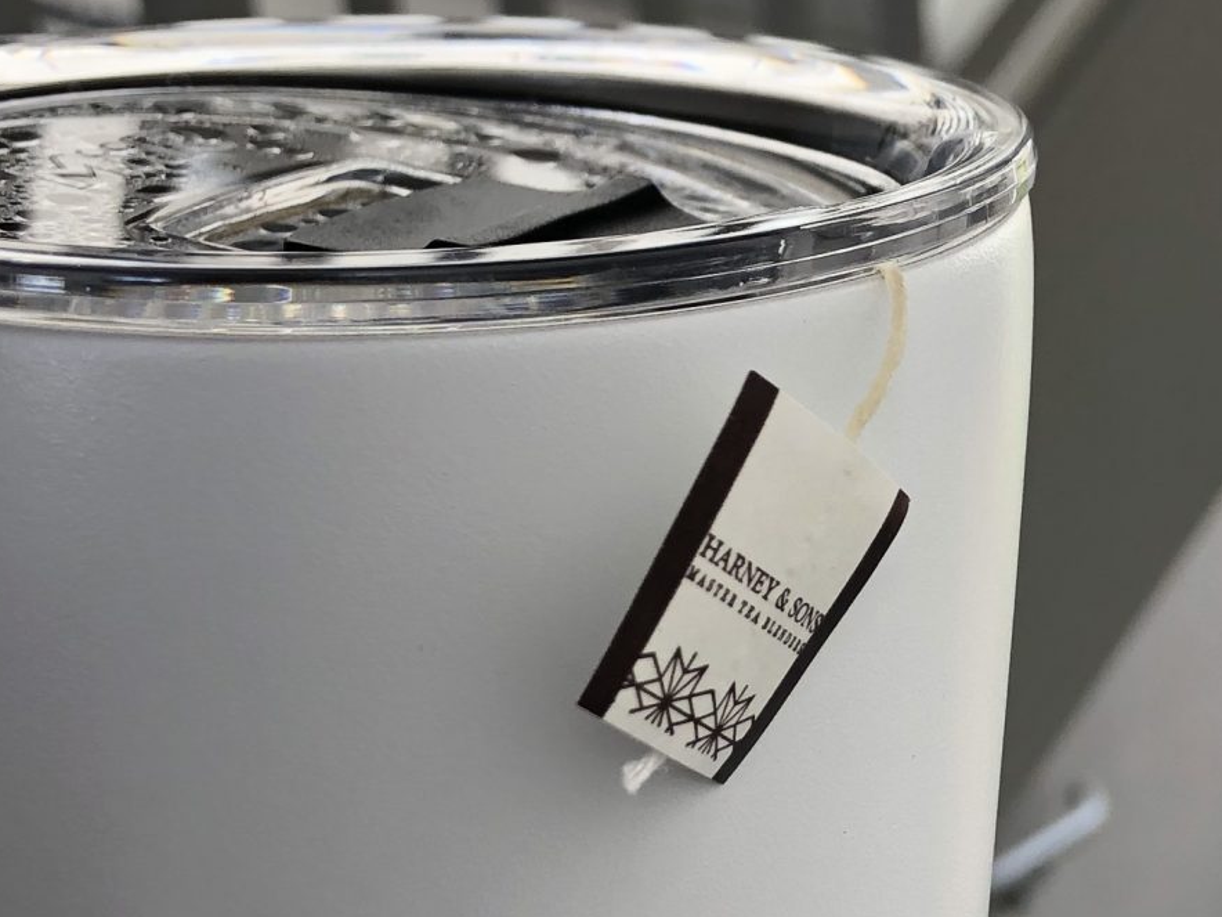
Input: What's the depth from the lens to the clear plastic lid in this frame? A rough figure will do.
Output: around 10 inches
